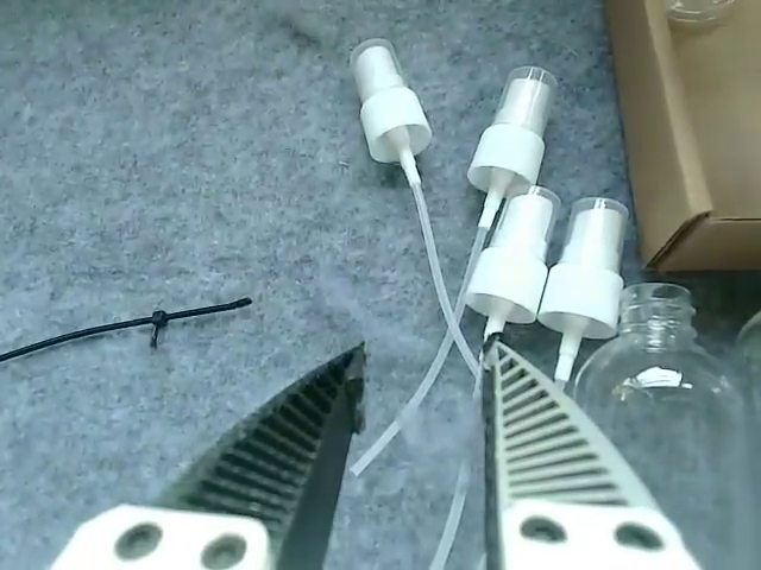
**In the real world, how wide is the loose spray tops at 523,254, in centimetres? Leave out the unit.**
1.8

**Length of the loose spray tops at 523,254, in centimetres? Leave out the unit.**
4.6

